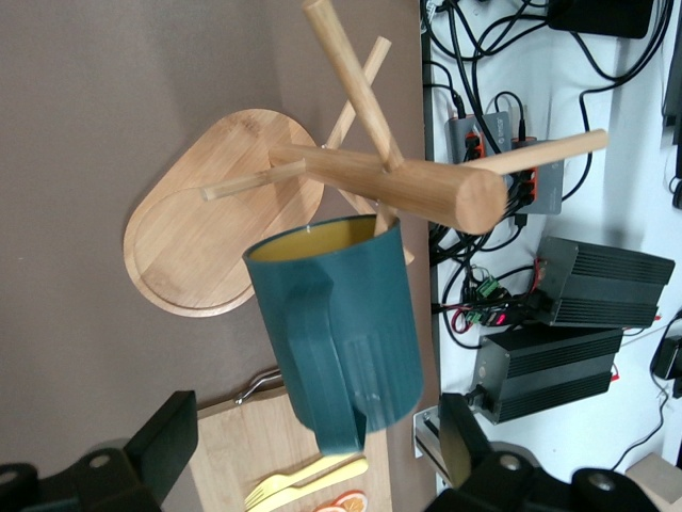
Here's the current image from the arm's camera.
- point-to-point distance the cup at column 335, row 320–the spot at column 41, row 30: 32.6 centimeters
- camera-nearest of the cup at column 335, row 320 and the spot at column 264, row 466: The cup at column 335, row 320
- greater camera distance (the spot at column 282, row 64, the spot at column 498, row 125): The spot at column 498, row 125
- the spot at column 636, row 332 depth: 77.8 centimeters
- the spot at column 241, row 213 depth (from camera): 39.9 centimeters
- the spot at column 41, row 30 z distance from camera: 30.9 centimeters
